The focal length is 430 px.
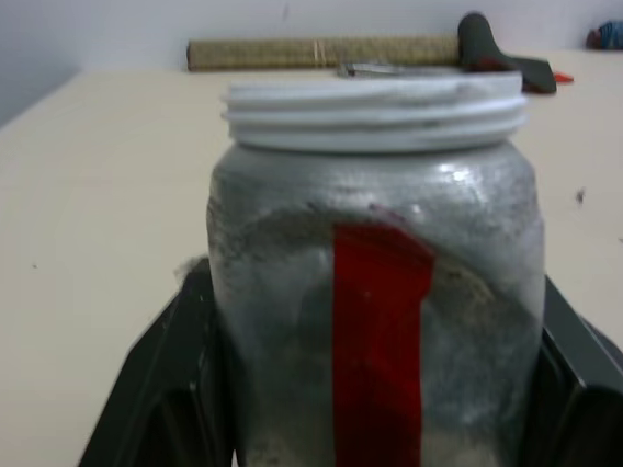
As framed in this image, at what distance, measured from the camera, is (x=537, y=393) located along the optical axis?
0.205ft

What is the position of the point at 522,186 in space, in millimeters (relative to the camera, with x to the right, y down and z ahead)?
(30, -7, 60)

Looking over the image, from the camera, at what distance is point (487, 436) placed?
0.062 meters

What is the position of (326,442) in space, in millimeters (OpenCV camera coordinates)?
(2, 30, 62)

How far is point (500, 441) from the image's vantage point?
2.47 inches

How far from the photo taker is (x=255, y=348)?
6.2 centimetres

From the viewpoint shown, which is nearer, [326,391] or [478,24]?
[326,391]

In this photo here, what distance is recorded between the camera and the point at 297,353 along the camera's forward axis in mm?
60

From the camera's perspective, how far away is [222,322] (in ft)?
0.214

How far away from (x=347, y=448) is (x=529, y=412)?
0.090ft

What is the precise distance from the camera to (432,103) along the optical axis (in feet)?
0.183

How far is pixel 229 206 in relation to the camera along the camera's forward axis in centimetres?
6.1

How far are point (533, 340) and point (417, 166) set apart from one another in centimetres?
3.0

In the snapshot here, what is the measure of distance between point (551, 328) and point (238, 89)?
5.6 cm

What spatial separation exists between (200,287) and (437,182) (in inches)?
1.63

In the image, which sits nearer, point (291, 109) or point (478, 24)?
point (291, 109)

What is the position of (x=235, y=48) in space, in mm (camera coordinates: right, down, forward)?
(-111, -273, 621)

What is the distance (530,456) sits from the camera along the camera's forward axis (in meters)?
0.064

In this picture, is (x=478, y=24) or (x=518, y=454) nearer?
(x=518, y=454)

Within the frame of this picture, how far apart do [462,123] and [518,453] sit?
1.98 inches
